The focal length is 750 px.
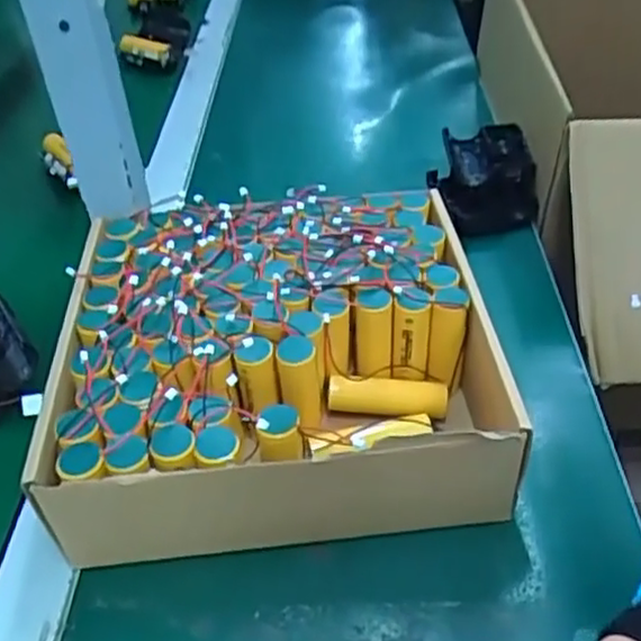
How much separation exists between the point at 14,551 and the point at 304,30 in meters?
0.857

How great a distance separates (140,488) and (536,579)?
0.660 feet

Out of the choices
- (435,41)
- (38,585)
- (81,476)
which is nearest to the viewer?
(81,476)

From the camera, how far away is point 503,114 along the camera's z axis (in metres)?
1.005

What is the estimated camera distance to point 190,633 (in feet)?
1.188

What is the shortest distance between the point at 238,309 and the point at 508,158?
0.321 meters

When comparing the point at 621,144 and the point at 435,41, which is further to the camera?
the point at 435,41

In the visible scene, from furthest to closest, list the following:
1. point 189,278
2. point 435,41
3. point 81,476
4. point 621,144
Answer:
point 435,41 → point 621,144 → point 189,278 → point 81,476

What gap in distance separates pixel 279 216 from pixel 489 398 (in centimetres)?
18.1

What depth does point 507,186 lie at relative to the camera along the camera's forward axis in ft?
2.024

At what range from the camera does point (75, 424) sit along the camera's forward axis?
37.2cm

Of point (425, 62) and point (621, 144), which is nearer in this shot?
point (621, 144)

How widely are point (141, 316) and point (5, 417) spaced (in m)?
0.131

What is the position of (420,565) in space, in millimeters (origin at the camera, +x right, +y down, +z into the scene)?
(52, 127, 385)

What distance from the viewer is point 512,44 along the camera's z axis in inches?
34.57

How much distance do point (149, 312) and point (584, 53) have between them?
2.682 feet

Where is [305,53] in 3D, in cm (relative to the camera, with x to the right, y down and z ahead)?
(-2.1, -38.1, 107.2)

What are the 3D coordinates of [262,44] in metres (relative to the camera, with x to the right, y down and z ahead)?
(-0.084, -0.399, 1.090)

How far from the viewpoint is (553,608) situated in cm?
36.1

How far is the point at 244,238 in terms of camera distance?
0.489 meters

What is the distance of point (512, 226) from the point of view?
0.610 metres

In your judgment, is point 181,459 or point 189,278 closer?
point 181,459

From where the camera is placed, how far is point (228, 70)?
114.6 cm
